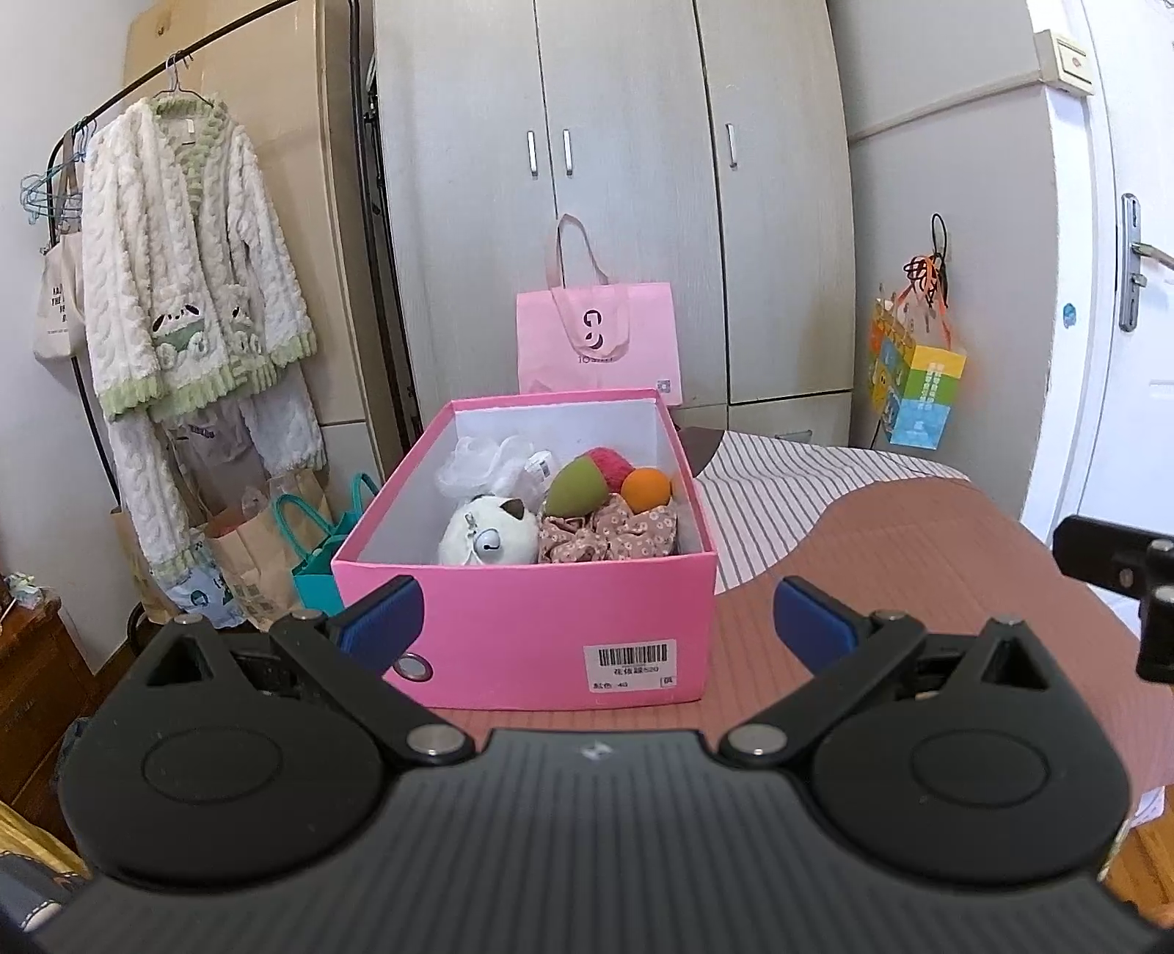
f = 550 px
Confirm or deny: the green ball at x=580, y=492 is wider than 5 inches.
No.
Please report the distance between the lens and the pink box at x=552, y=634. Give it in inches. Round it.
~11 inches.
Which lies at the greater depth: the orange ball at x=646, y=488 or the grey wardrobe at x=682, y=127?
The grey wardrobe.
